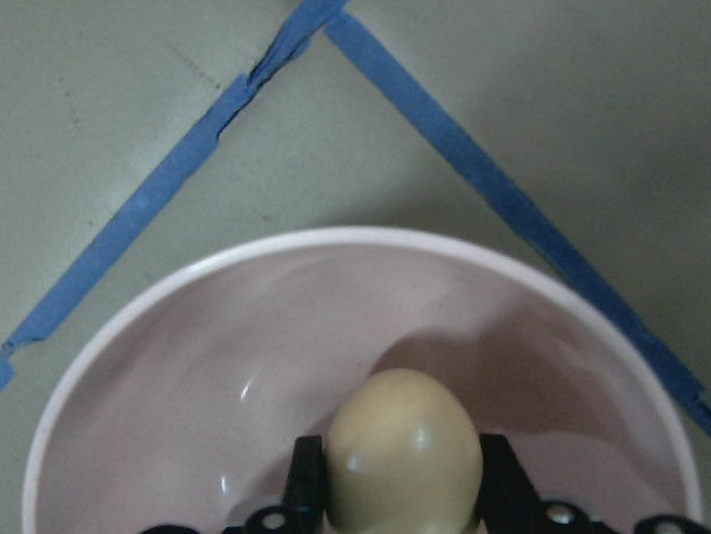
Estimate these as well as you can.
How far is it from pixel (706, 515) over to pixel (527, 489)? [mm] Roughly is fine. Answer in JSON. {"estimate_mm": 116}
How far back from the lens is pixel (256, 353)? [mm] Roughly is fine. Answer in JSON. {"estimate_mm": 171}
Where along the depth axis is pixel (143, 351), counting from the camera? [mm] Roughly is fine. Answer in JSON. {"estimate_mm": 137}
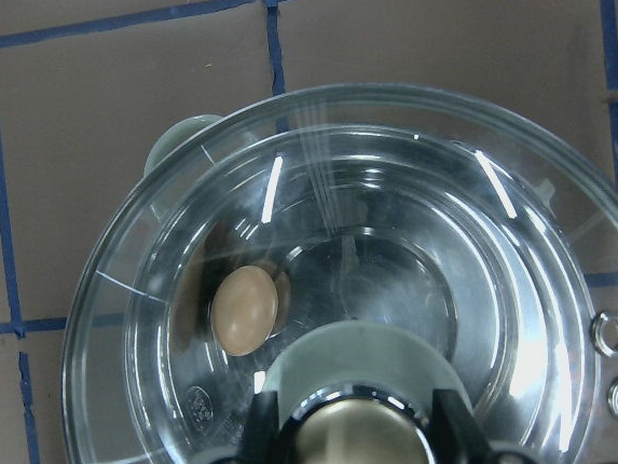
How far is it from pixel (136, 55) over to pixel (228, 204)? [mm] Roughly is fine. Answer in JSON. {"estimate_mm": 232}
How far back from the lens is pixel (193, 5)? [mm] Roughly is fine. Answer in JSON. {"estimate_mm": 397}
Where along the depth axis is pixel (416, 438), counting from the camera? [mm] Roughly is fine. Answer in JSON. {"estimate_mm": 132}
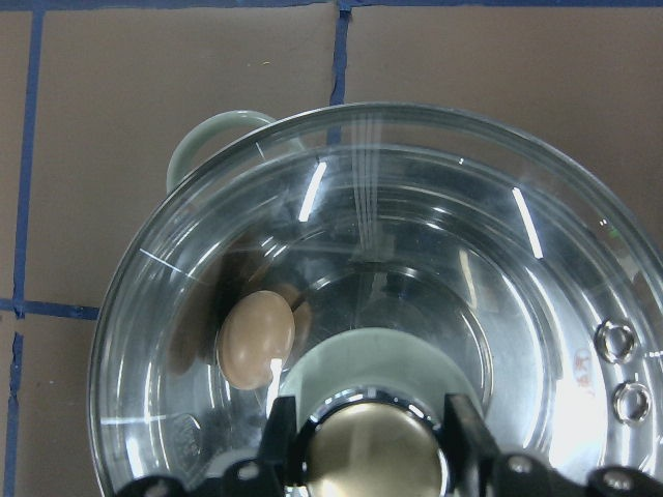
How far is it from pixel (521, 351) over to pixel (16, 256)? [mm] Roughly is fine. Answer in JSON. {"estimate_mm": 376}
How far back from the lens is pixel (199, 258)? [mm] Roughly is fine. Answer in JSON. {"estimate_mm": 227}
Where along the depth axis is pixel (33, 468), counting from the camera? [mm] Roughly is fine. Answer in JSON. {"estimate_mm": 377}
